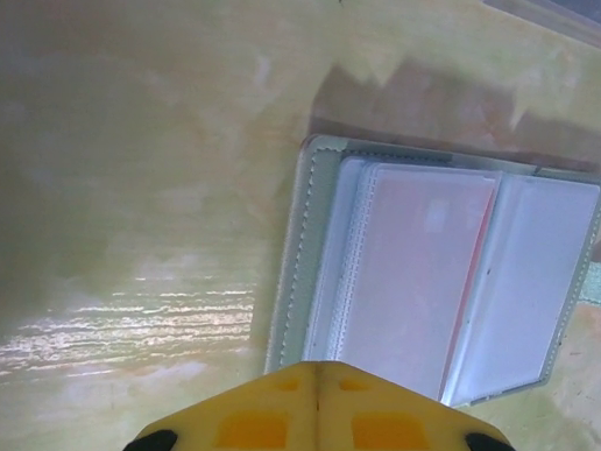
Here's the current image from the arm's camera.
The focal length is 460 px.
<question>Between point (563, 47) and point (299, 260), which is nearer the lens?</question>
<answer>Point (299, 260)</answer>
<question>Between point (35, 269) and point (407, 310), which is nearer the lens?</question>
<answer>Point (35, 269)</answer>
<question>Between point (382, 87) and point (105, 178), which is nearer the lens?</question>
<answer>Point (105, 178)</answer>
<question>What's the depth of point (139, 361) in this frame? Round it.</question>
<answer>~12 cm</answer>
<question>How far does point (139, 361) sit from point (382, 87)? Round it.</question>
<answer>~10 cm</answer>
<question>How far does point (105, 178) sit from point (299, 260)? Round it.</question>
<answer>~5 cm</answer>
